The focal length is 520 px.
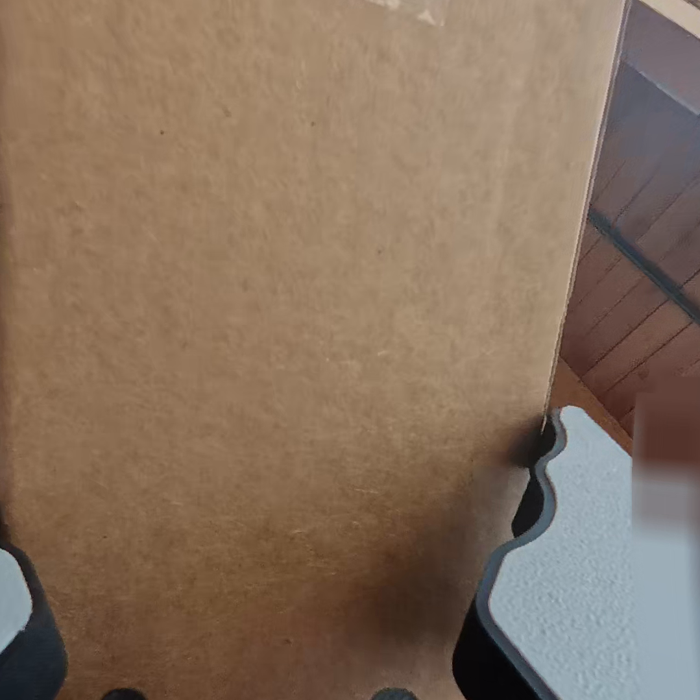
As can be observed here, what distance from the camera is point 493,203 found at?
0.110 meters

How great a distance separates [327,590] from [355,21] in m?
0.103

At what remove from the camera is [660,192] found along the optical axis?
2.388 meters

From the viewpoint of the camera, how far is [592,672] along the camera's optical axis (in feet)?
0.210

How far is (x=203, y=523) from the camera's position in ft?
0.303

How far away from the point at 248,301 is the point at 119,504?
43 mm

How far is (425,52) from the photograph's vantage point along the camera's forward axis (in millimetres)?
101

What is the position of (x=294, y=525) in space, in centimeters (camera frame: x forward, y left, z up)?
(10.0, 1.2, -3.5)

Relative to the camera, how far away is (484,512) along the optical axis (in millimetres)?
118

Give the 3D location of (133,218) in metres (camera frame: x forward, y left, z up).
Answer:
(0.083, 0.036, 0.020)

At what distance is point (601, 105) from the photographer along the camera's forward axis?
0.117m

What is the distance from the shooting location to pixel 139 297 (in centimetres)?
8.4

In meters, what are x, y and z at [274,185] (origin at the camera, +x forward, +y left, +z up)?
(0.092, 0.014, 0.027)

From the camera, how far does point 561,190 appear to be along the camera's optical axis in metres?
0.116
